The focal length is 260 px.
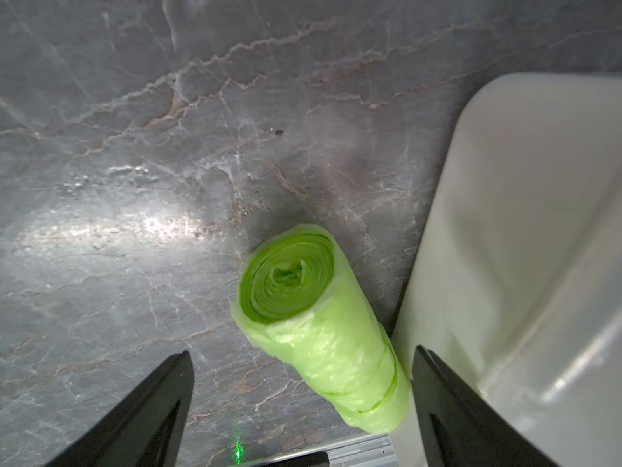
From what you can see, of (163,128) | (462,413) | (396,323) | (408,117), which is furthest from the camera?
(396,323)

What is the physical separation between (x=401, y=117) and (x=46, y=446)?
30.4 centimetres

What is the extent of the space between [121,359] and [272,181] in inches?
5.45

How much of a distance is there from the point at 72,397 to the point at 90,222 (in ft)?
0.418

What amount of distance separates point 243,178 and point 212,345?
109 millimetres

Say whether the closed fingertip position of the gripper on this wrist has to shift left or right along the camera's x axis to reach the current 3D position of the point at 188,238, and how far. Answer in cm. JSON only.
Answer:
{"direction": "left", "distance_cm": 5.5}

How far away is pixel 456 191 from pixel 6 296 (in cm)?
21.3

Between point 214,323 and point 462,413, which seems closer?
point 462,413

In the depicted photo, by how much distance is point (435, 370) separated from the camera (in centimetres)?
8.5

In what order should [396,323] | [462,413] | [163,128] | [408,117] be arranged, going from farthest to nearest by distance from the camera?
[396,323] → [408,117] → [163,128] → [462,413]

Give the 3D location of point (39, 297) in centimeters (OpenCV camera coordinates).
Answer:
(-13.1, 2.9, 12.0)

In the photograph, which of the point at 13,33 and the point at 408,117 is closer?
the point at 13,33

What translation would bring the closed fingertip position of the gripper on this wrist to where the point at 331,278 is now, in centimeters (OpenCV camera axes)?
(1.2, -3.2, 0.4)

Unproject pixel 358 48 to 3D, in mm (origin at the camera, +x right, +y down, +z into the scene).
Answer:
(18, -66, 98)

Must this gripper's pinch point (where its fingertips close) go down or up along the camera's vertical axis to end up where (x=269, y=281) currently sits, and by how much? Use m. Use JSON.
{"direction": "up", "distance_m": 0.028}

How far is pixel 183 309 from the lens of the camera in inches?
5.72

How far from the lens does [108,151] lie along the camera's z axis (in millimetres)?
95

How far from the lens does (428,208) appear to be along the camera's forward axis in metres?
0.149

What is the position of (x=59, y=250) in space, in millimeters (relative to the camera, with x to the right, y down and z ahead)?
(-112, 7, 110)

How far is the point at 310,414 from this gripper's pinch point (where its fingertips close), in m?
0.187

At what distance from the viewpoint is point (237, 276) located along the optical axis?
0.465 ft

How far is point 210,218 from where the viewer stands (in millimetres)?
120

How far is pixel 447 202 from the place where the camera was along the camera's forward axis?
13.0 centimetres

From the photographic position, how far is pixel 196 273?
0.440 ft

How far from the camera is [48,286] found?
0.386 feet

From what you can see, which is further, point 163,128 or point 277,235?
point 277,235

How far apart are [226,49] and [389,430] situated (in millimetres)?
206
